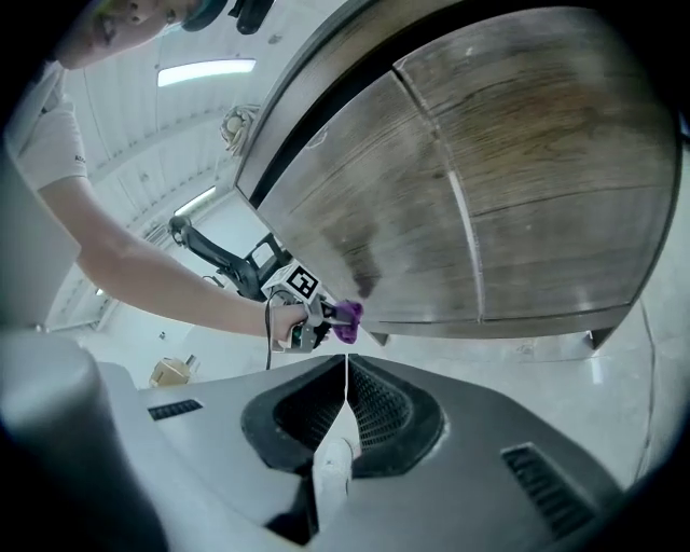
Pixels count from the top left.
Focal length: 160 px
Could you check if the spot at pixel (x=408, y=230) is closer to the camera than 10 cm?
no

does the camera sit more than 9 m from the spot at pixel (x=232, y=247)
no

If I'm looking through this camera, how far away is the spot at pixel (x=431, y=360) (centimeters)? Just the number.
49.5

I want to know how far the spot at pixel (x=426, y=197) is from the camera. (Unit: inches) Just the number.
7.5

